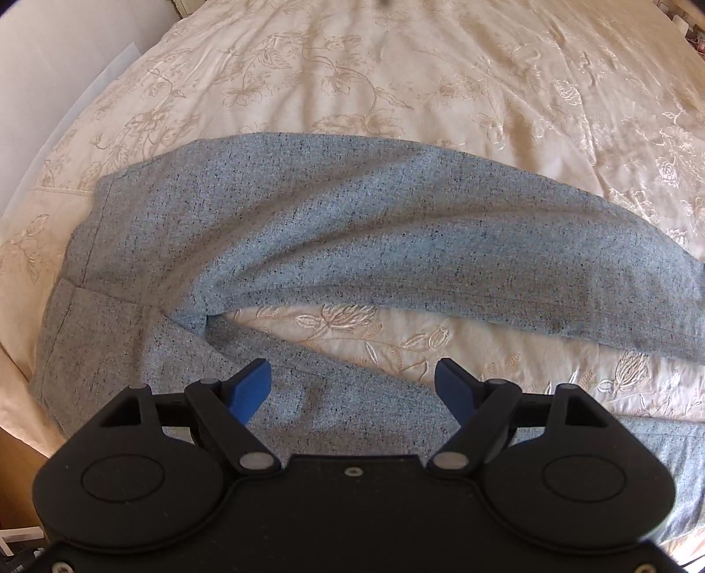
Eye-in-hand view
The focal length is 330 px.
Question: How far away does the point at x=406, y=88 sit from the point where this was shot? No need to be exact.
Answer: It's about 0.34 m away.

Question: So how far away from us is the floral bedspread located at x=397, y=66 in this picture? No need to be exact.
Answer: About 0.36 m.

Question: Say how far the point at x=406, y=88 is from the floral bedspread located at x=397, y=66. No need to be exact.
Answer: My estimate is 0.05 m.

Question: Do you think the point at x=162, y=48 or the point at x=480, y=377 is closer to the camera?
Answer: The point at x=480, y=377.

